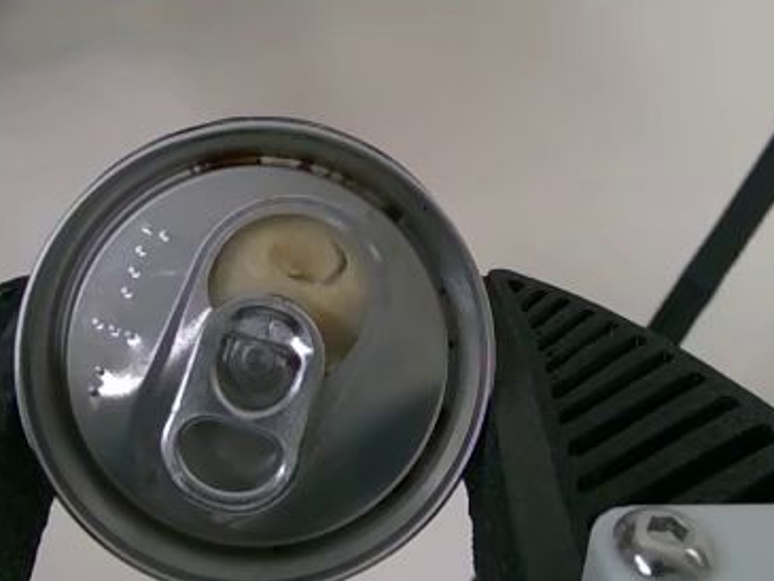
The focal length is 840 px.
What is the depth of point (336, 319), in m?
0.096
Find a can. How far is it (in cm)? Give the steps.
Location: (255, 355)
Opposite edges: (44, 470), (463, 246)
Size in the image = √((463 − 44)² + (470 − 246)²) = 475 px
Physical size ≈ 5.3 cm
Distance = focal length × physical size / size in the image = 840 × 5.3 / 475 = 9.4 cm
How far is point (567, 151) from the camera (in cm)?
39.9
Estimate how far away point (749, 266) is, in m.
0.402
